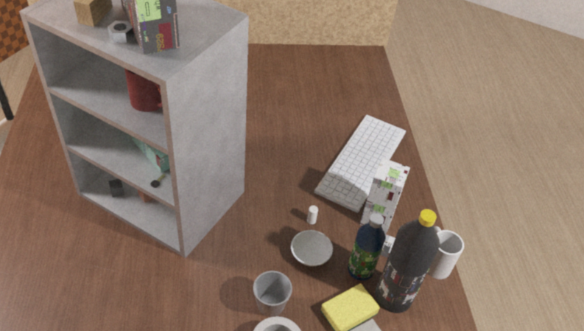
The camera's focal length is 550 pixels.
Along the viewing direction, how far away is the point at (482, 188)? 2.59 m
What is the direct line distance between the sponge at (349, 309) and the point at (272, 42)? 1.05 m
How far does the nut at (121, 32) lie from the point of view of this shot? 0.98 m
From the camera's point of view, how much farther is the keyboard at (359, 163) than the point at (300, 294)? 0.28 m
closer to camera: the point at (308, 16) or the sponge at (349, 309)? The sponge at (349, 309)
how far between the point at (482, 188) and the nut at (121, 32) 2.03 m
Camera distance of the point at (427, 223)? 1.07 m
